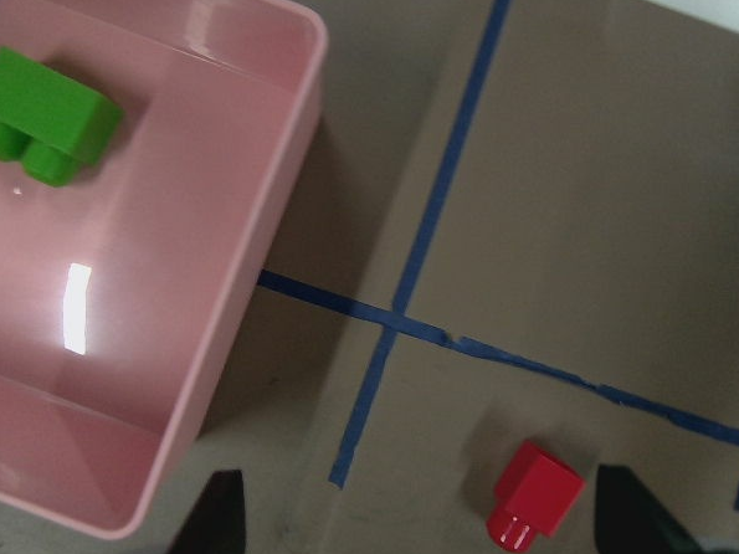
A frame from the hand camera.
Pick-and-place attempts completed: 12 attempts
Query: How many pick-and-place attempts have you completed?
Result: I have completed 12 attempts.
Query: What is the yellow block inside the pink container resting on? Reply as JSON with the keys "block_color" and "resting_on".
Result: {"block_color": "green, not yellow", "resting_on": "the bottom of the pink container"}
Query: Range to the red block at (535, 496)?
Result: 319 millimeters
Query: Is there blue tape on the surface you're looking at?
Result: Yes, there is.
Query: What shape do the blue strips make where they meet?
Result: They form a cross.
